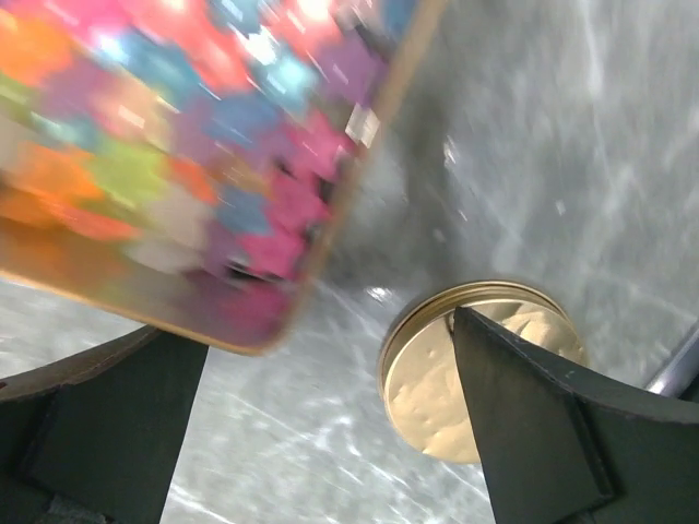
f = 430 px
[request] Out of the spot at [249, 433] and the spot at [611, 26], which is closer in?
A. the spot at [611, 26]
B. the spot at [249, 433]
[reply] A. the spot at [611, 26]
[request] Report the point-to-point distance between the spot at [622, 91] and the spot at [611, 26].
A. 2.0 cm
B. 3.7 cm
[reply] A. 2.0 cm
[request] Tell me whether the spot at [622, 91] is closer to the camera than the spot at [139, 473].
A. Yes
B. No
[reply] B. No
